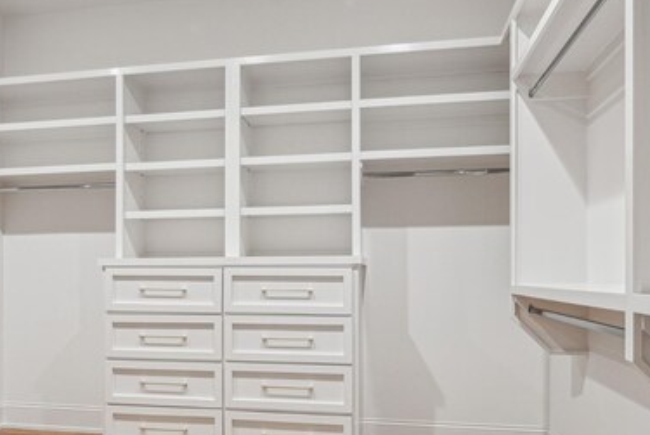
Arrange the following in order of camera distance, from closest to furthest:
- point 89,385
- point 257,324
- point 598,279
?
point 598,279
point 257,324
point 89,385

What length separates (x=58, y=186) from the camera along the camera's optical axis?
3.25 m

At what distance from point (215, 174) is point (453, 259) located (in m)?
1.40

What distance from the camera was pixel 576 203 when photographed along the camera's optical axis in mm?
2329

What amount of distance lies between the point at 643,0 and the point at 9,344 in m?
3.56

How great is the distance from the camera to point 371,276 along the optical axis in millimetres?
3108

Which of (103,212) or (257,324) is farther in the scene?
(103,212)

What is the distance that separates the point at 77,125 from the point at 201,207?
80 cm

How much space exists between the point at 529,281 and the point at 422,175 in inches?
35.3

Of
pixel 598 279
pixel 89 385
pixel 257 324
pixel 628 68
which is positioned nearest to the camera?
pixel 628 68

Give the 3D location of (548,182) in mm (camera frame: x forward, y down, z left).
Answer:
(2361, -133, -894)

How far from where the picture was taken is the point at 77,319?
3296 mm

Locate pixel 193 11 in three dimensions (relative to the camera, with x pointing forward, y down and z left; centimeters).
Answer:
(338, -120, 78)

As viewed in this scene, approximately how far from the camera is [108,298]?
280 cm

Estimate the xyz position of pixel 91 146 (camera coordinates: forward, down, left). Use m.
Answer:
(3.35, -0.42, 1.41)

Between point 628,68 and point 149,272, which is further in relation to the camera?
point 149,272

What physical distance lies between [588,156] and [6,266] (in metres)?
3.24

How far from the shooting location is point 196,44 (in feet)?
11.0

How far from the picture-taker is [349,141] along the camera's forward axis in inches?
125

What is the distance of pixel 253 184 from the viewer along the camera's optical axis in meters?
3.18

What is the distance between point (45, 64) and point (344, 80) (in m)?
1.87

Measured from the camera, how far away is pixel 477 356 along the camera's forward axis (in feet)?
9.89

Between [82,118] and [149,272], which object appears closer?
[149,272]
